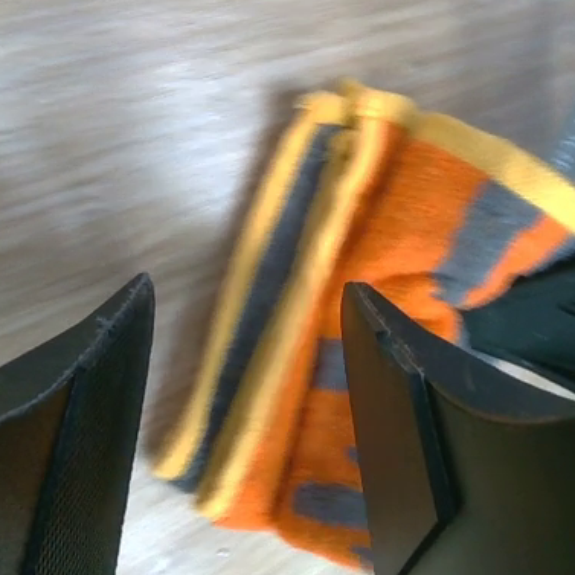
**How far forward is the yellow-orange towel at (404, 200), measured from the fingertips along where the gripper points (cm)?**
Estimated 2.2cm.

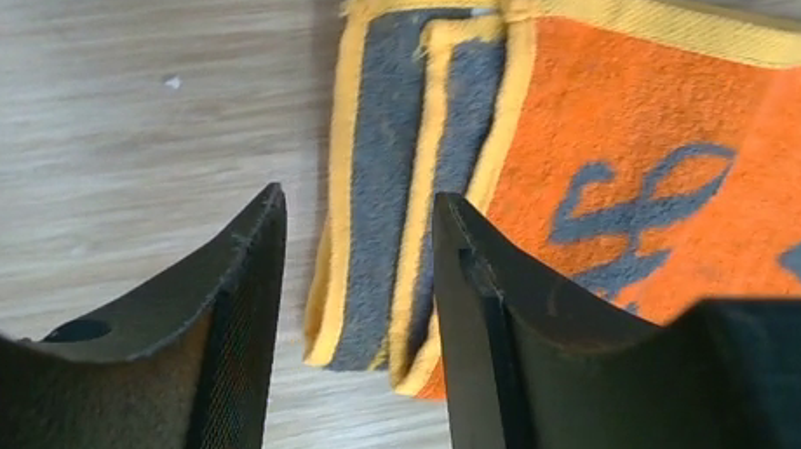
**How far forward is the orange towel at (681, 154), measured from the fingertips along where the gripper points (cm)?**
Estimated 4.7cm.

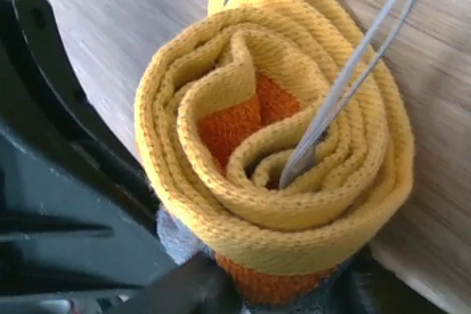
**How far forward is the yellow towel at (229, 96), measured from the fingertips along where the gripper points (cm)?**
Estimated 0.6cm.

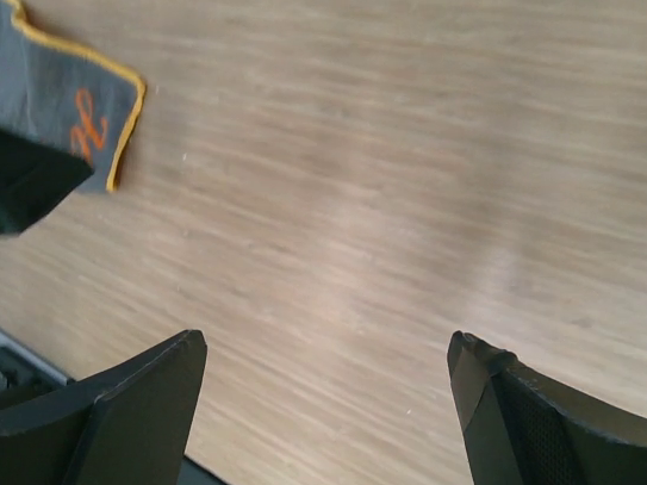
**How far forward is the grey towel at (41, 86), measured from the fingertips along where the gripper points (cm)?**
Estimated 32.8cm.

